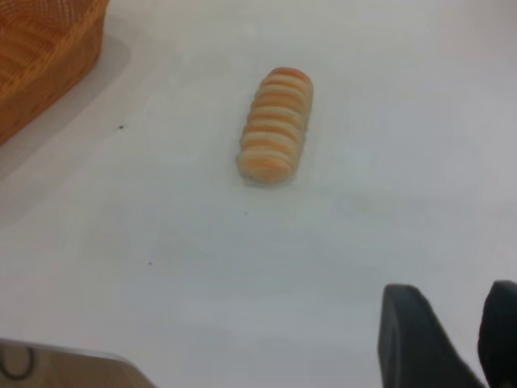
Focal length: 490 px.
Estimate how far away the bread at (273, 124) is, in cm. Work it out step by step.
True size ≈ 6.2 cm
Edge pixels: (248, 117), (305, 133)
Size in pixels = √((305 - 248)² + (133 - 117)²) = 59 px
Distance = focal length · true size / size in pixels = 490 · 6.2 / 59 = 51.5 cm
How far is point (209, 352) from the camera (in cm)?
42.3
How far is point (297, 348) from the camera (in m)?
0.423
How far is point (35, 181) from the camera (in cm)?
51.6
